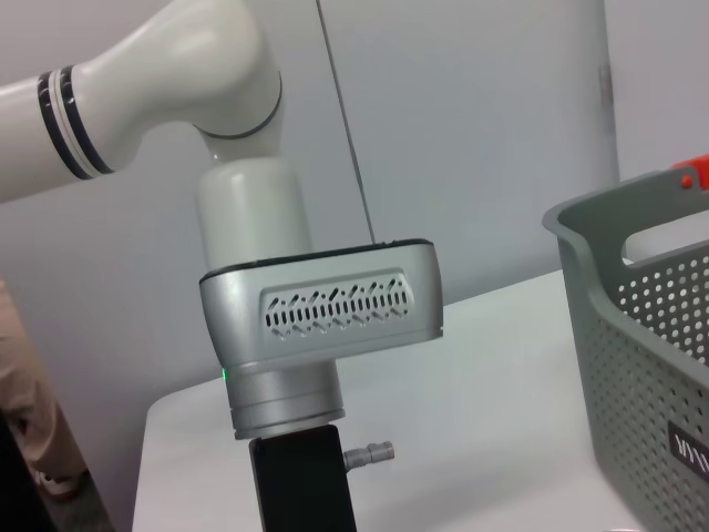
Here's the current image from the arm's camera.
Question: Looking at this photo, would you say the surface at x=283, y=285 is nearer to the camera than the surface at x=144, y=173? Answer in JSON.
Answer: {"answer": true}

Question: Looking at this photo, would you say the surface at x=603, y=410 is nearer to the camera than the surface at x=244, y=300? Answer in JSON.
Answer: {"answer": false}

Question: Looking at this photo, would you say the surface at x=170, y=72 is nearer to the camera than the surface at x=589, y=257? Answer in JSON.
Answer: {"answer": true}

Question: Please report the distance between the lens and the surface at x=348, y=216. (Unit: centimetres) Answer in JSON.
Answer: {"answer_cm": 77.5}

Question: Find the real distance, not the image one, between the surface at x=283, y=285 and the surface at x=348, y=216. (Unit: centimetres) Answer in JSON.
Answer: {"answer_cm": 46.4}

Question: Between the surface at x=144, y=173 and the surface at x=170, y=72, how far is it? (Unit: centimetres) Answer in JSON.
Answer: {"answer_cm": 38.2}

